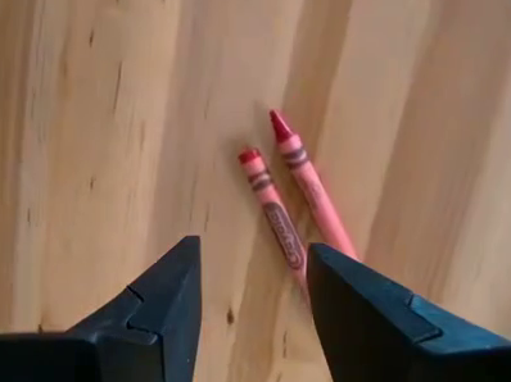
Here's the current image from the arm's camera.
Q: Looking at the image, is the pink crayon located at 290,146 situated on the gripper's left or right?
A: Right
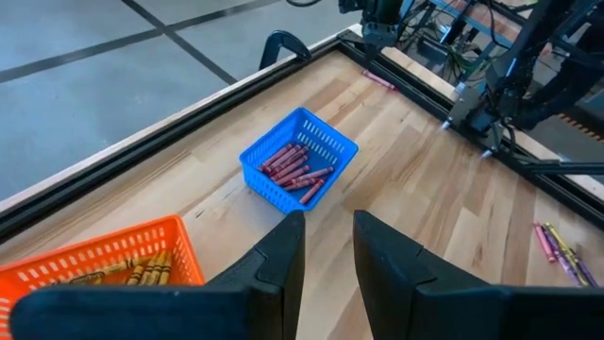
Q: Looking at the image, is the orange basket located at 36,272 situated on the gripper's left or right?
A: Left
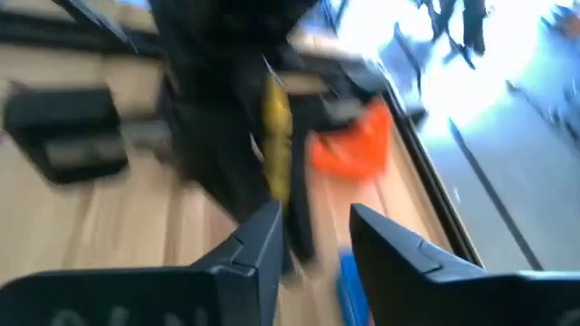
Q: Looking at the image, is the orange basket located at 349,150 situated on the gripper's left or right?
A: Right
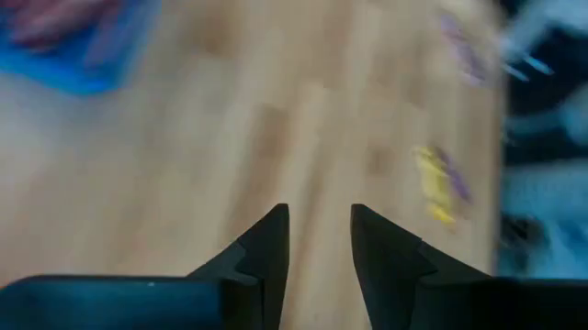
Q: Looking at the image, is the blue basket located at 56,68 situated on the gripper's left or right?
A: Left
